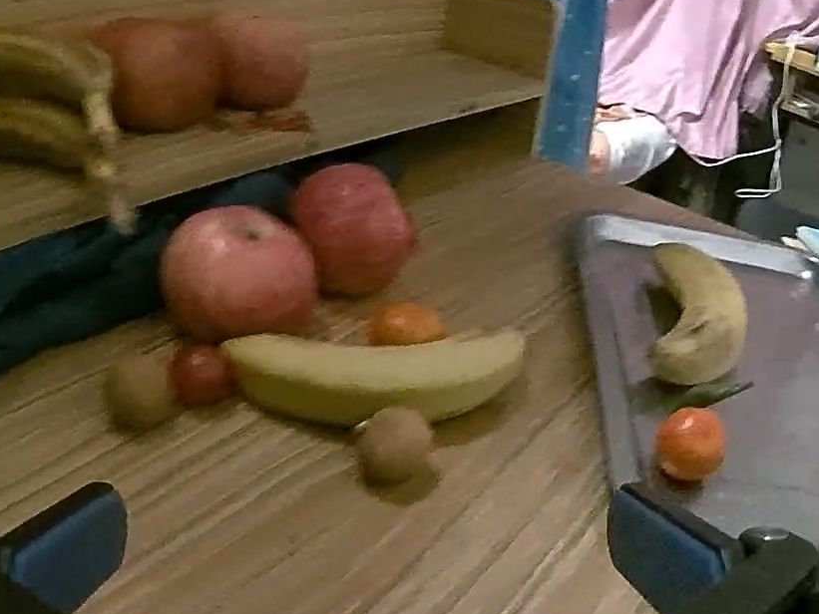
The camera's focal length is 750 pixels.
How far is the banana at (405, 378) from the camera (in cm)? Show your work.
True span ≈ 11.1 cm
Edges: (238, 381), (514, 377)
Apparent span = √((514 - 238)² + (381 - 377)²) = 276 px
Distance from the camera = focal length · true span / apparent span = 750 · 11.1 / 276 = 30.2 cm
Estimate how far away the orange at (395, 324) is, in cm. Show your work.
True span ≈ 3.2 cm
Edges: (369, 324), (443, 324)
Apparent span = 443 - 369 = 74 px
Distance from the camera = focal length · true span / apparent span = 750 · 3.2 / 74 = 32.4 cm
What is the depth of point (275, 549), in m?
0.23
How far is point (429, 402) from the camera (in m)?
0.28
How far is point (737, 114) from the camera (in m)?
1.99
